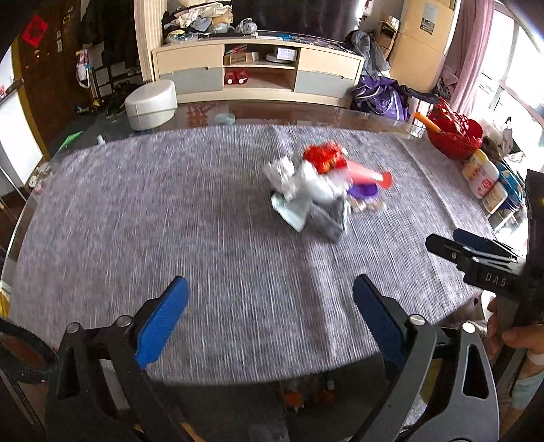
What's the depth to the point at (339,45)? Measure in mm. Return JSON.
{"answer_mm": 1163}
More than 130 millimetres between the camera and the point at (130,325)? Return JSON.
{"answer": false}
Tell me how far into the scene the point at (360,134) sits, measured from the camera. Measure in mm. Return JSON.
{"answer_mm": 404}
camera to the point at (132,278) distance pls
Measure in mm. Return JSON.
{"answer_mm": 185}
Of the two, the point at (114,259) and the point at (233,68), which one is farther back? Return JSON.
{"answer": "point at (233,68)"}
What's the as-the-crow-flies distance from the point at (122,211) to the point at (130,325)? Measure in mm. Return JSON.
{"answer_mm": 233}
